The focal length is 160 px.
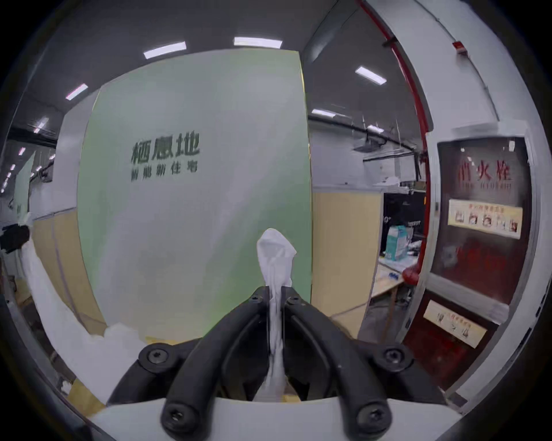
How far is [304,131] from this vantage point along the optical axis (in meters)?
0.58

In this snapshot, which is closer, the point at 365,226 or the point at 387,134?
the point at 365,226

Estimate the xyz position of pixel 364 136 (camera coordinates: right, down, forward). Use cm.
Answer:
(338.5, -323.2, 511.1)

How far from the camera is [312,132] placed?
4.87 metres

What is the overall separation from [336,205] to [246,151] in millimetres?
434

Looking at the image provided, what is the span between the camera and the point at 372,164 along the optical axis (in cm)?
563.7

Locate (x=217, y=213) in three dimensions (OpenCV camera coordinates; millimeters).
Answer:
(-207, -24, 555)

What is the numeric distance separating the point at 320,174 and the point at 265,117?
5021mm

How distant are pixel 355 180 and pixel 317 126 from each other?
241.2 centimetres

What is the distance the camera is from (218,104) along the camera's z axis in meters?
0.51

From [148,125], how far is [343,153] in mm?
6053

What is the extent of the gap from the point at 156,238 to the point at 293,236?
528 mm

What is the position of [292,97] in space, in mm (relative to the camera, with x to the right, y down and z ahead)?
(69, -519, 560)

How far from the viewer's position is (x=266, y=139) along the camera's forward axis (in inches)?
22.17

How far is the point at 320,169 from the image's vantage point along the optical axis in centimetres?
516.6

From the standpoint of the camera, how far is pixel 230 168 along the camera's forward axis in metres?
0.55

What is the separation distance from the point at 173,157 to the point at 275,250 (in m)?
0.59

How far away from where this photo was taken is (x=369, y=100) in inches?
167.04

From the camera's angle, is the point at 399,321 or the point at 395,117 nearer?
the point at 399,321

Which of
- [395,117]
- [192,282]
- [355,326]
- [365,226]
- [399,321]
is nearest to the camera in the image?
[192,282]

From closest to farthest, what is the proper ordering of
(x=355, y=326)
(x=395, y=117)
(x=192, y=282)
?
(x=192, y=282)
(x=355, y=326)
(x=395, y=117)

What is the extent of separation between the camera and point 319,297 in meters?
0.71
